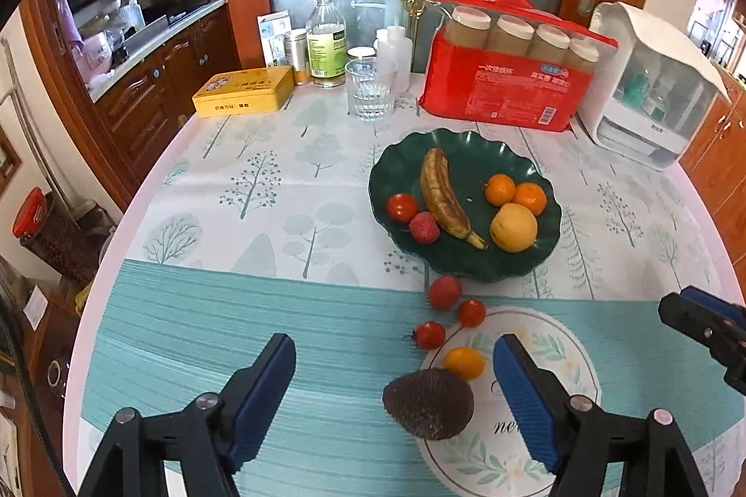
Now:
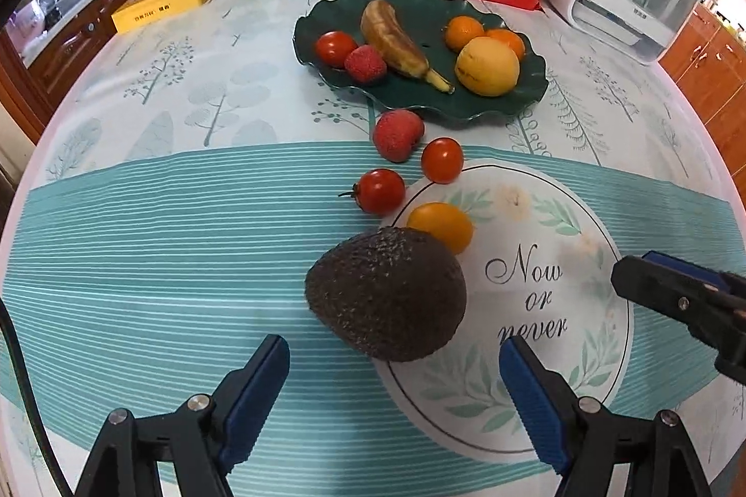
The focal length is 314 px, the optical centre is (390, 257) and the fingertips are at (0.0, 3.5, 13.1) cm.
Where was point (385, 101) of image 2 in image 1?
[436, 263]
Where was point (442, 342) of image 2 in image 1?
[458, 430]
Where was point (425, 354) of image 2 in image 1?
[447, 436]
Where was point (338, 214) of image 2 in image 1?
[400, 346]
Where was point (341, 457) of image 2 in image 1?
[386, 492]
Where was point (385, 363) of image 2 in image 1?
[423, 440]
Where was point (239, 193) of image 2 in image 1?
[331, 322]
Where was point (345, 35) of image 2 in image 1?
[409, 197]
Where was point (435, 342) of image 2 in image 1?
[454, 428]
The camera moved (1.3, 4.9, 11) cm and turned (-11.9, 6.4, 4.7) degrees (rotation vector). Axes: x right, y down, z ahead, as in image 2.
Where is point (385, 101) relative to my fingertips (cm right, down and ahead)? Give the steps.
Same point in image 1: (436, 263)
Lens distortion: too large to triangulate
Depth: about 20.9 cm
Right of the camera: about -0.4 cm
Down from the camera: about -11.4 cm
From the fingertips = (right, down, depth) - fingertips = (-0.4, -11.4, 20.9) - (0.0, 3.5, 13.1) = (-0.4, -14.9, 7.8) cm
If I closed now, would that point be between the fingertips? no
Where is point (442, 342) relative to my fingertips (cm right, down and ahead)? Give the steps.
Same point in image 1: (458, 430)
Lens distortion: too large to triangulate
Depth: about 12.9 cm
Right of the camera = (x - centre x) * depth / focal length = (442 - 390) * 12.9 / 314 = 2.1 cm
Down from the camera = (y - centre y) * depth / focal length = (342 - 257) * 12.9 / 314 = 3.5 cm
From the fingertips = (right, down, depth) - fingertips = (2.1, 3.5, 12.9) - (0.0, 3.5, 13.1) = (2.1, 0.0, -0.2) cm
If I closed now, would that point be between the fingertips? maybe
